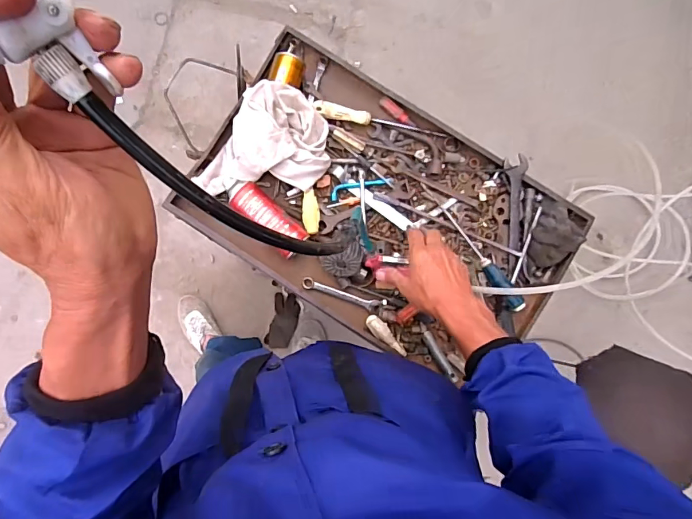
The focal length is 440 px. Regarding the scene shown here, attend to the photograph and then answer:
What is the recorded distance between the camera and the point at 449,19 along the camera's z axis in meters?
1.455

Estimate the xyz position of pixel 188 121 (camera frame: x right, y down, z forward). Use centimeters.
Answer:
(-52.3, -45.6, 142.6)

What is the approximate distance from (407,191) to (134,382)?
61.2 centimetres

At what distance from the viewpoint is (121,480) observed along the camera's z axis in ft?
0.922

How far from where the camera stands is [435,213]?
0.798 m

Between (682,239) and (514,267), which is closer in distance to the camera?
(514,267)

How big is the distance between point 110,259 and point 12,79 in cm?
9.5

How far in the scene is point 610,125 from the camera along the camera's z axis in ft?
5.173

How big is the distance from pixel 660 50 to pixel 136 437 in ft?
5.972

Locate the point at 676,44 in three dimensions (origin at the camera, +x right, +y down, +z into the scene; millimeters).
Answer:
(1017, -667, 1481)

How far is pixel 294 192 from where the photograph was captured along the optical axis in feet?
2.612

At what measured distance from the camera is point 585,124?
160.6cm

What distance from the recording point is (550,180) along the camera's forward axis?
1489mm

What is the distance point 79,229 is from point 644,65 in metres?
1.803

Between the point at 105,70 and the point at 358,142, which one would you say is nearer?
the point at 105,70

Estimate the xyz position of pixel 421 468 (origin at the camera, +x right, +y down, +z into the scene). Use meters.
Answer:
(0.054, 0.152, 0.330)

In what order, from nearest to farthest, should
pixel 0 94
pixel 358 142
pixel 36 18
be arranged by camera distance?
pixel 36 18
pixel 0 94
pixel 358 142

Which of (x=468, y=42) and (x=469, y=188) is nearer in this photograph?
(x=469, y=188)

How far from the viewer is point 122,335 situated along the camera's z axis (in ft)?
0.826

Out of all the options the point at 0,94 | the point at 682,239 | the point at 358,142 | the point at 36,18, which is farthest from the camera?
the point at 682,239

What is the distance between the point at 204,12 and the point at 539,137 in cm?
118.2

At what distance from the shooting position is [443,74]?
149.7cm

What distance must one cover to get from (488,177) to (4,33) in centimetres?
75.9
